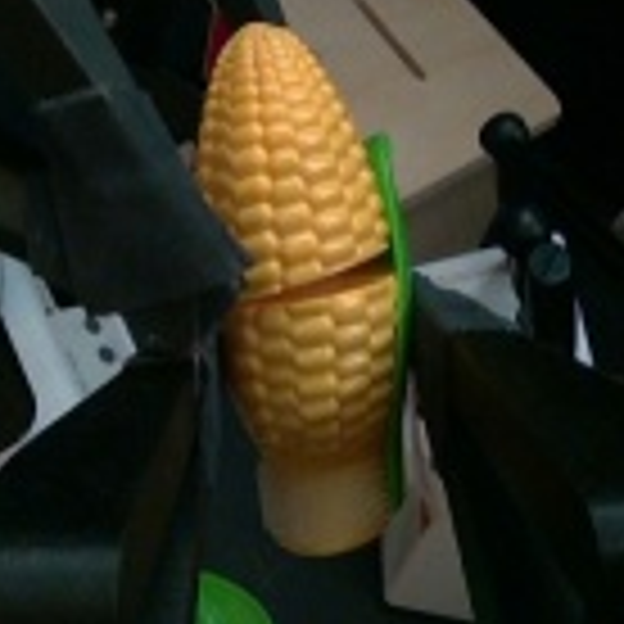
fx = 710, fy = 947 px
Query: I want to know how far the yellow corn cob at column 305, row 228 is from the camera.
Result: 4.7 inches.
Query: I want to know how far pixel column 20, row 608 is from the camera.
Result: 2.8 inches.
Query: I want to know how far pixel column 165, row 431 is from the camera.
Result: 3.7 inches.
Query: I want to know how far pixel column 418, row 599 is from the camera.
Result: 12.9 inches.
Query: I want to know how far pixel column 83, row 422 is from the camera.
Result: 3.7 inches.
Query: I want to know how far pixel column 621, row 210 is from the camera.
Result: 19.6 inches.
